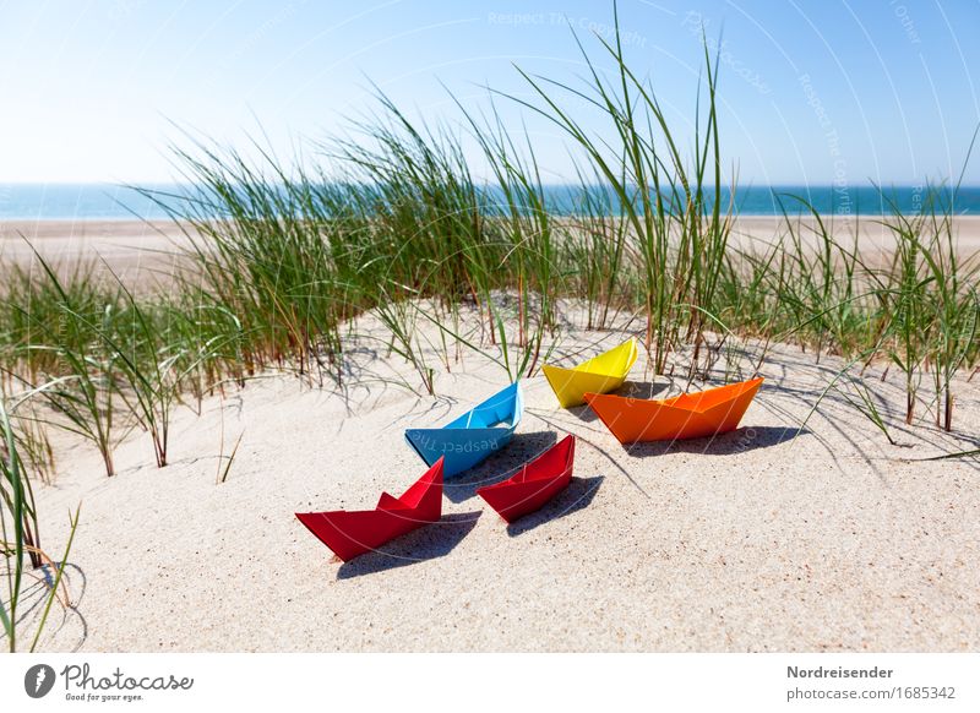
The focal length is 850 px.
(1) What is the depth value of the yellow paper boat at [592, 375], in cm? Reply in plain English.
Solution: From the viewpoint of this photo, the yellow paper boat at [592, 375] is 104 cm away.
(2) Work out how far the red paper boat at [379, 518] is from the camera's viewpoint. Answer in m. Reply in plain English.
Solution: Seen from the camera, the red paper boat at [379, 518] lies at a depth of 0.83 m.
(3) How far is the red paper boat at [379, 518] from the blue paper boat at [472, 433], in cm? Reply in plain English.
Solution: The distance separating the red paper boat at [379, 518] and the blue paper boat at [472, 433] is roughly 16 cm.
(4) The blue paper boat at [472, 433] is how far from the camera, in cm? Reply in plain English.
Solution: Looking through the camera, the blue paper boat at [472, 433] is about 94 cm away.
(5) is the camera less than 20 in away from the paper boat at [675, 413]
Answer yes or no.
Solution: no
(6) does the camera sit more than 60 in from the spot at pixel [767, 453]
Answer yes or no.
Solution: no
